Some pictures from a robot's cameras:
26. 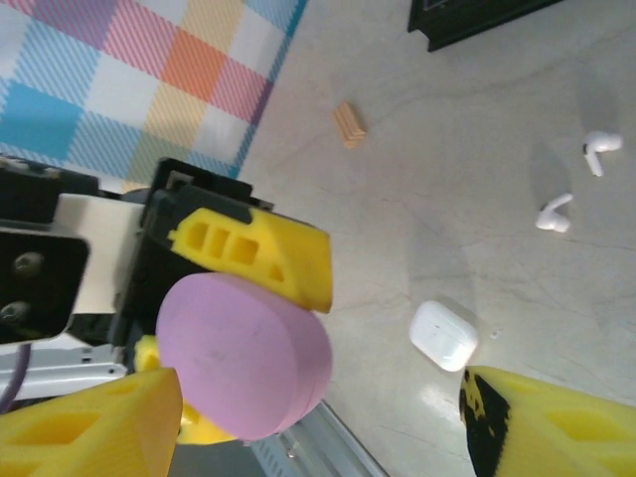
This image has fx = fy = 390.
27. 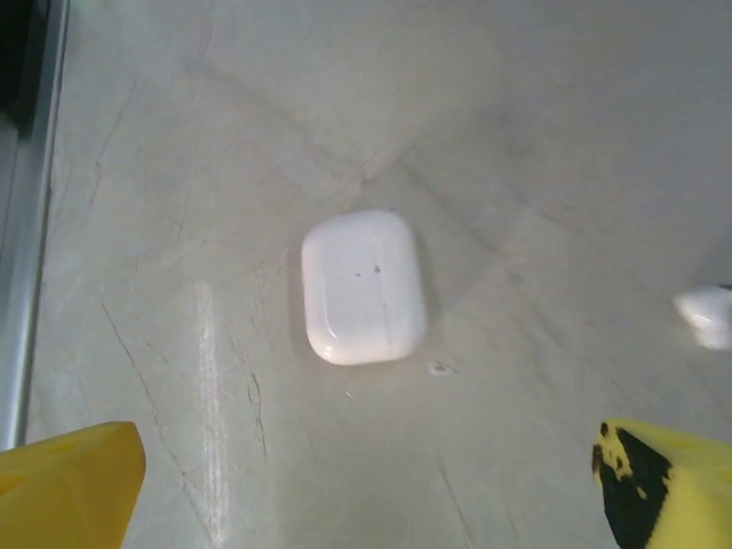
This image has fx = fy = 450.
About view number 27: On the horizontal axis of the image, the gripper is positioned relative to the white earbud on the left.
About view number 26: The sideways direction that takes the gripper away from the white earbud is left.
